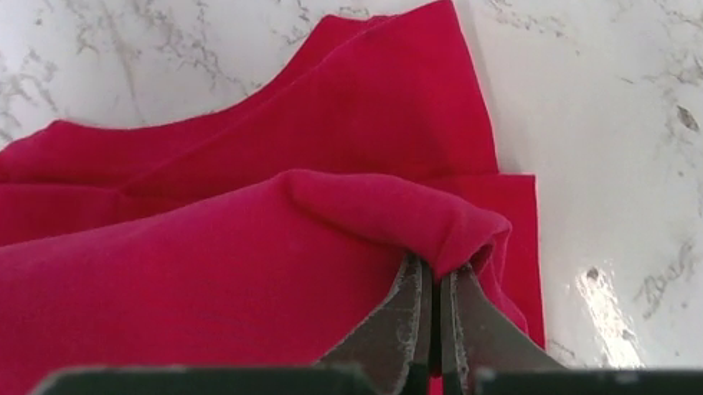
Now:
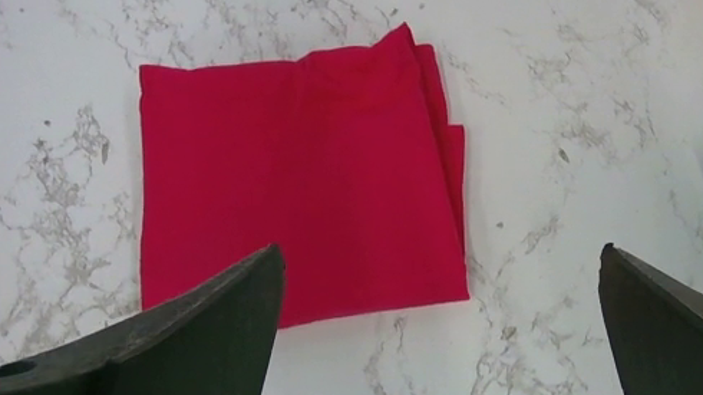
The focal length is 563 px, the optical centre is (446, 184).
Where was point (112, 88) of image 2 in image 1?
out of view
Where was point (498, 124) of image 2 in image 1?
[559, 78]
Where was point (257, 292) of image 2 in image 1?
on the gripper
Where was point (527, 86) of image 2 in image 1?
out of view
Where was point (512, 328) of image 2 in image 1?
out of view
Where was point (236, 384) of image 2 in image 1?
on the gripper
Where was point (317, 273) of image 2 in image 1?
out of view
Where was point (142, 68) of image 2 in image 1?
out of view
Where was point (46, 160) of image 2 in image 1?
out of view
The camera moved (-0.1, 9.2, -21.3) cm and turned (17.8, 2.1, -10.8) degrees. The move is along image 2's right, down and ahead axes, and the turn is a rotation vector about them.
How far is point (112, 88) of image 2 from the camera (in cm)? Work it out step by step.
In image 1: out of view, so can't triangulate
Depth ≈ 48.5 cm
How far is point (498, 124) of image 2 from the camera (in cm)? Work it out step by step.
In image 1: (559, 78)
Lens distortion: small
Corrected for the turn = (559, 78) rotated by (-17.8, -2.1, 10.8) degrees = (538, 275)
Parallax in y = 275 - 124 = 151 px
Pixels from centre = 275 - 184 = 91 px
Depth = (focal length · move down - pixels from centre · move ahead) / parallax = (563 · 9.2 - 91 · (-21.3)) / 151 = (5179.6 - (-1938.3)) / 151 = 7117.9 / 151 = 47.1 cm
